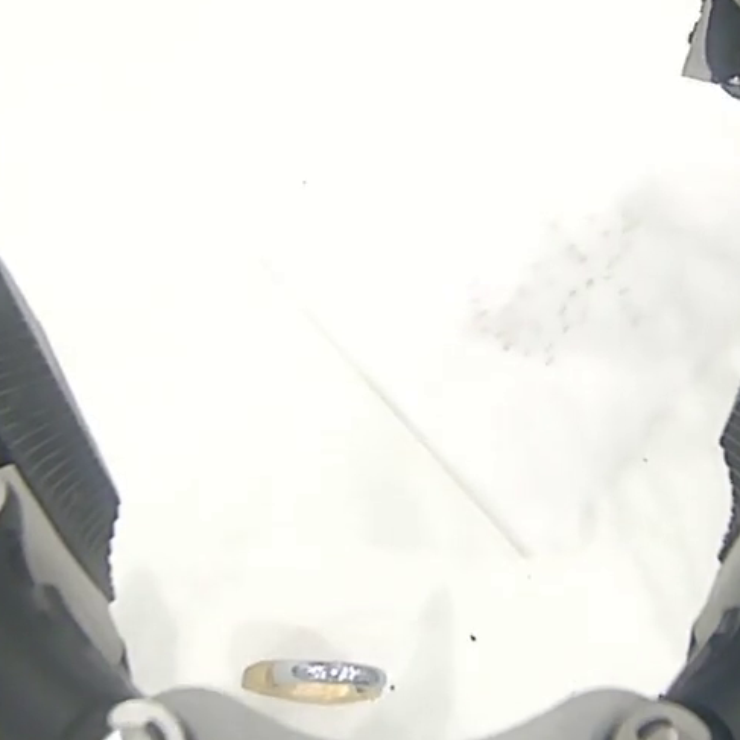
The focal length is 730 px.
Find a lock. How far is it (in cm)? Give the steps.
Pixel: (315, 678)
Opposite edges: (242, 682), (388, 682)
Size in the image = 388 - 242 = 146 px
True size ≈ 5.5 cm
Depth = focal length × true size / size in the image = 730 × 5.5 / 146 = 27.5 cm
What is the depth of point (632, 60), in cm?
54.3
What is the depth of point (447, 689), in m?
0.289
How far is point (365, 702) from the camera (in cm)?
27.8
